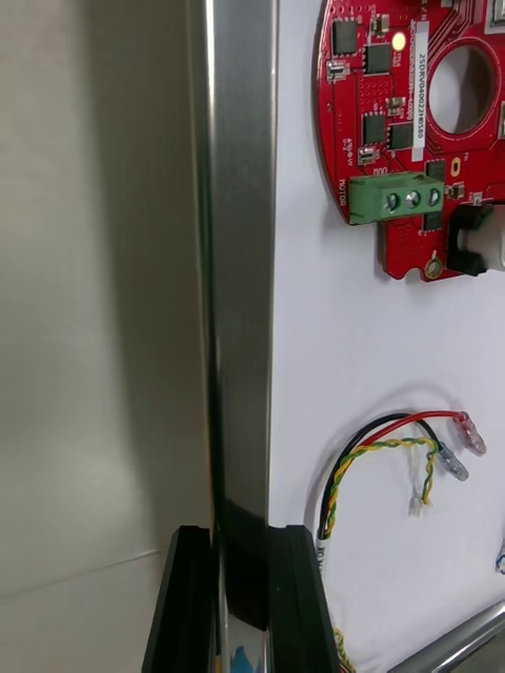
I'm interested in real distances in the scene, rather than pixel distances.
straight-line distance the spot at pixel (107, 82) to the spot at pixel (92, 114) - 7 mm
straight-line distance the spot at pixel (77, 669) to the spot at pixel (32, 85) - 159 mm
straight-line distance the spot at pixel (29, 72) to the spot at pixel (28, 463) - 83 mm
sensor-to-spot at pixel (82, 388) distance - 98 mm
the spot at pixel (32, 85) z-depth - 74 mm
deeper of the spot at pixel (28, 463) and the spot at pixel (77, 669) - the spot at pixel (77, 669)
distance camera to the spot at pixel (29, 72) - 73 mm
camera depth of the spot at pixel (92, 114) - 81 mm
